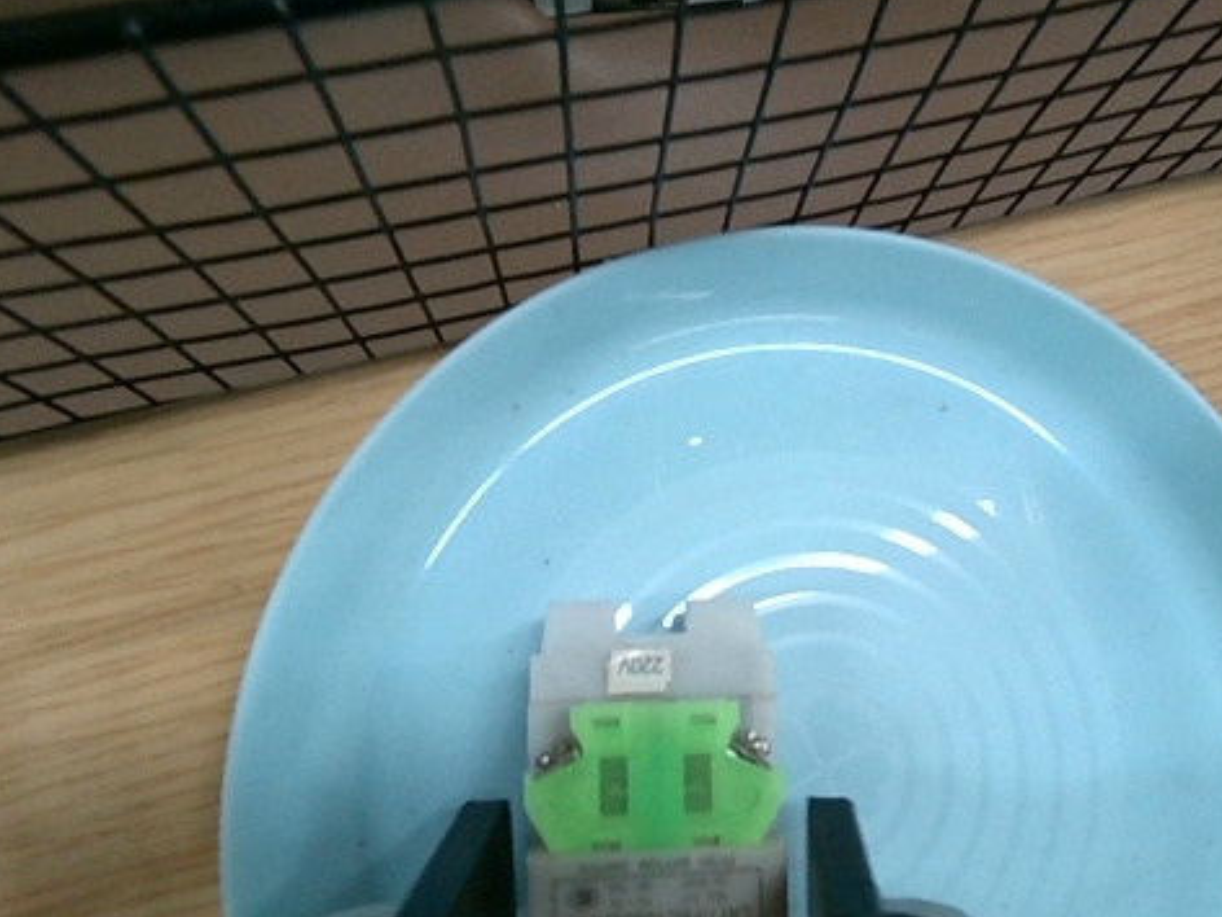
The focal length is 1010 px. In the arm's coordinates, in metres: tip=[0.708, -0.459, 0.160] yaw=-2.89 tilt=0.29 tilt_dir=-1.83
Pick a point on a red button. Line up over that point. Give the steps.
Red button: pixel (656, 788)
Going straight down, the gripper lands at: (659, 854)
Offset right in the image ≈ -0.003 m
Offset up in the image ≈ 0.014 m
Image right, in the arm's axes = (cos(yaw), sin(yaw)) = (cos(-2.89), sin(-2.89)) = (-0.969, -0.249)
Image up, in the arm's axes = (-sin(yaw), cos(yaw)) = (0.249, -0.969)
Move = offset right × image right + offset up × image up = -0.003 × (-0.969, -0.249) + 0.014 × (0.249, -0.969) = (0.006, -0.013) m
Goal = tip + move = (0.708, -0.459) + (0.006, -0.013) = (0.714, -0.472) m
Length of the move = √(0.006² + (-0.013)²) = 0.014 m
Lined up to begin with (within 0.02 m)? 0.014 < 0.02, so yes
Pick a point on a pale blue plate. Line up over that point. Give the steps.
Pale blue plate: pixel (1049, 620)
Going straight down, the gripper lands at: (659, 854)
Offset right in the image ≈ 0.073 m
Offset up in the image ≈ 0.037 m
Image right, in the arm's axes = (cos(yaw), sin(yaw)) = (cos(-2.89), sin(-2.89)) = (-0.969, -0.249)
Image up, in the arm's axes = (-sin(yaw), cos(yaw)) = (0.249, -0.969)
Move = offset right × image right + offset up × image up = 0.073 × (-0.969, -0.249) + 0.037 × (0.249, -0.969) = (-0.062, -0.054) m
Goal = tip + move = (0.708, -0.459) + (-0.062, -0.054) = (0.646, -0.513) m
Length of the move = √((-0.062)² + (-0.054)²) = 0.082 m
Lined up to begin with (within 0.02 m)? 0.082 ≥ 0.02, so no
